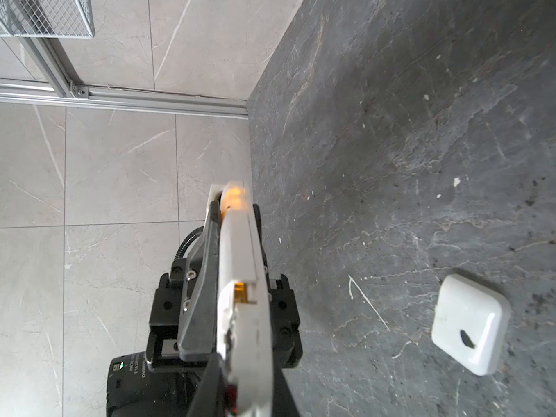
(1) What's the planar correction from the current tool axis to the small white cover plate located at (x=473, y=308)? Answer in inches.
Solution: 5.9 in right and 1.9 in down
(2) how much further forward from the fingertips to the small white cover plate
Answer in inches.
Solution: about 2.8 in
